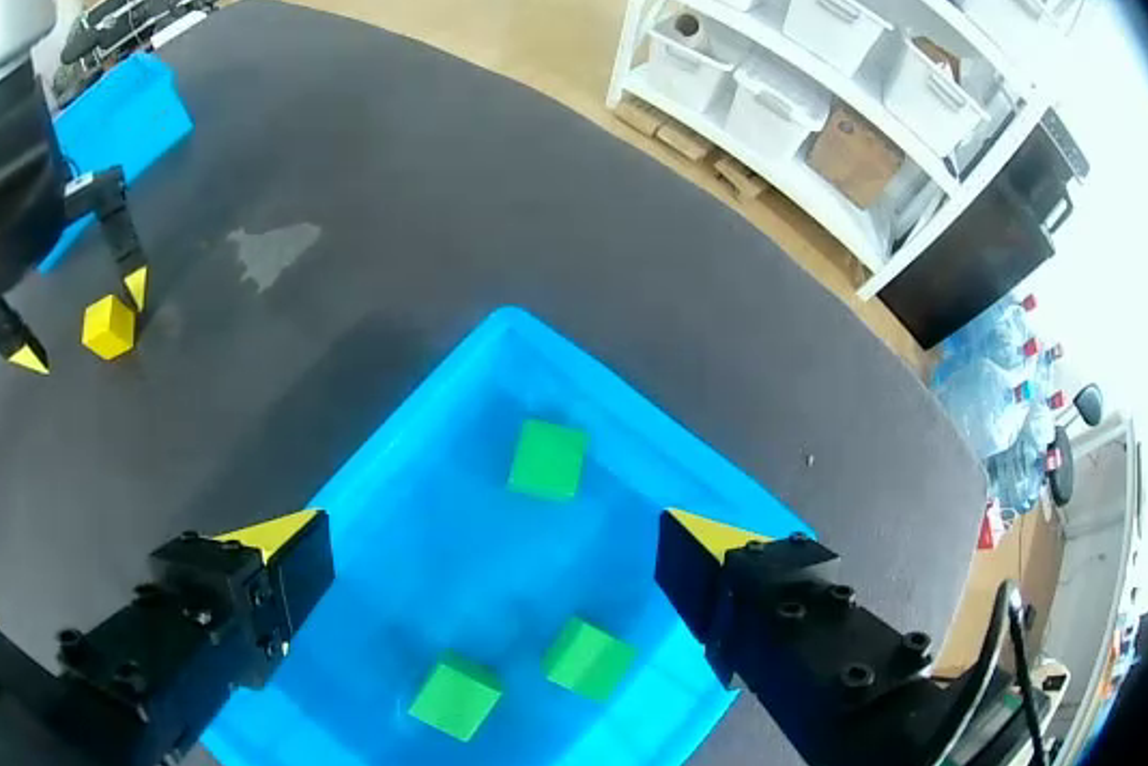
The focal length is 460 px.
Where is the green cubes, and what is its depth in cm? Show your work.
Position in the image: (544, 461)
Opposite edges: (540, 496), (557, 425)
Apparent span = sqrt((557 - 540)**2 + (496 - 425)**2) = 73 px
Physical span ~ 3.3 cm
Distance from the camera = focal length * physical span / apparent span = 460 * 3.3 / 73 = 20.8 cm
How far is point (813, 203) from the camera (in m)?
1.112
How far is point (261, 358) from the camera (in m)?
0.243
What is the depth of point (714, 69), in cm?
105.3
